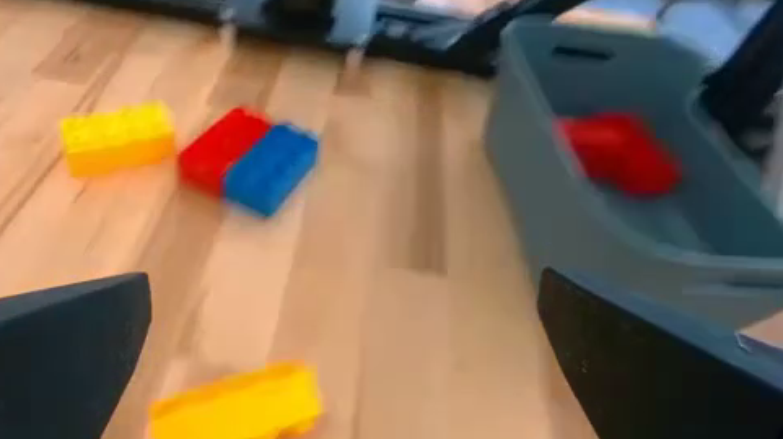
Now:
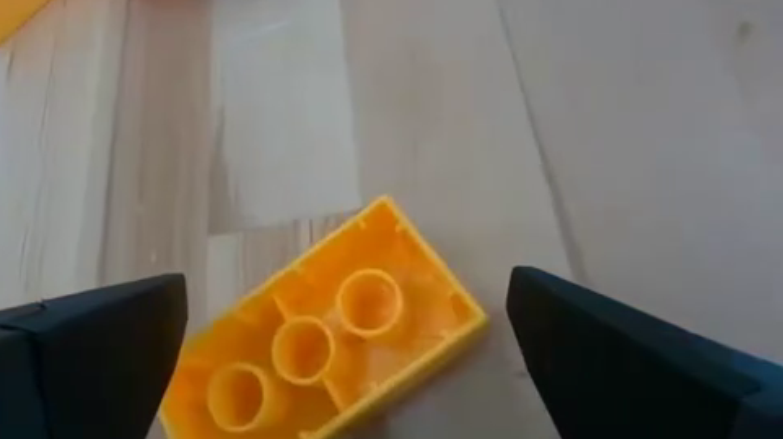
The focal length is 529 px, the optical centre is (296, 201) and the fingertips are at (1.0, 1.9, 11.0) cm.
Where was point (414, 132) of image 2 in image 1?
[304, 344]
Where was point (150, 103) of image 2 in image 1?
[164, 265]
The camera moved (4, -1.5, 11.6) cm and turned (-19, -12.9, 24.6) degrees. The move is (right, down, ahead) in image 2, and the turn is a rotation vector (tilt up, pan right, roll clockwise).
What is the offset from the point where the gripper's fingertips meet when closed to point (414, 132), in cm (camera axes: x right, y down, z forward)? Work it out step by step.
Match in image 1: (304, 344)
Lens distortion: small
With the camera's turn undone = (304, 344) rotated by (19, 12.9, -24.6) degrees = (444, 130)
Disparity in x = 444 - 414 = 30 px
Pixels from centre = 444 - 296 = 148 px
Depth = (focal length * move right - pixels from centre * move ahead) / disparity = (529 * 4 - 148 * 11.6) / 30 = (2116 - 1716.8) / 30 = 399.2 / 30 = 13.3 cm
Right of the camera = (x - centre x) * depth / focal length = (414 - 296) * 13.3 / 529 = 3.0 cm
Down from the camera = (y - centre y) * depth / focal length = (132 - 201) * 13.3 / 529 = -1.7 cm
Offset = (right, down, depth) - fingertips = (3.0, -1.7, 13.3) - (1.0, 1.9, 11.0) = (2.0, -3.6, 2.3) cm
Would the fingertips close on that exact spot? no
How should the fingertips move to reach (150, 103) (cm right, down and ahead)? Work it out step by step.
Match in image 1: (164, 265)
Lens distortion: small
With the camera's turn undone = (164, 265) rotated by (19, 12.9, -24.6) degrees = (283, 116)
Disparity in x = 283 - 150 = 133 px
Pixels from centre = 283 - 296 = -13 px
Depth = (focal length * move right - pixels from centre * move ahead) / disparity = (529 * 4 - (-13) * 11.6) / 133 = (2116 - (-150.8)) / 133 = 2266.8 / 133 = 17.0 cm
Right of the camera = (x - centre x) * depth / focal length = (150 - 296) * 17.0 / 529 = -4.7 cm
Down from the camera = (y - centre y) * depth / focal length = (103 - 201) * 17.0 / 529 = -3.1 cm
Offset = (right, down, depth) - fingertips = (-4.7, -3.1, 17.0) - (1.0, 1.9, 11.0) = (-5.7, -5.0, 6.0) cm
Would the fingertips close on that exact spot? no
